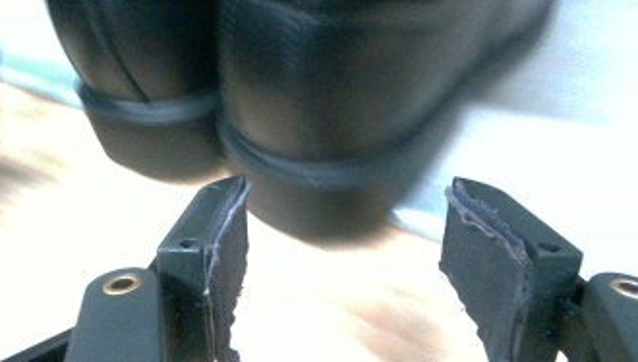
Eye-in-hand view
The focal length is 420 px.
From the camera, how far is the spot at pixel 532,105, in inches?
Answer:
It's roughly 8.1in from the lens.
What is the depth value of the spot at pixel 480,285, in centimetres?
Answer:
I'd estimate 8.7cm.
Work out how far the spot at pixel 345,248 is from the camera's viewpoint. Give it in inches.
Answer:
Looks like 6.8in.
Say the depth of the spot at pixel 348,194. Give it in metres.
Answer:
Maybe 0.152m.
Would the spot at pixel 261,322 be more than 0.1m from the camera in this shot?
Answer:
Yes.
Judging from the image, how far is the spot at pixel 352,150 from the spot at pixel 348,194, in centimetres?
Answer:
The distance is about 1.7cm.
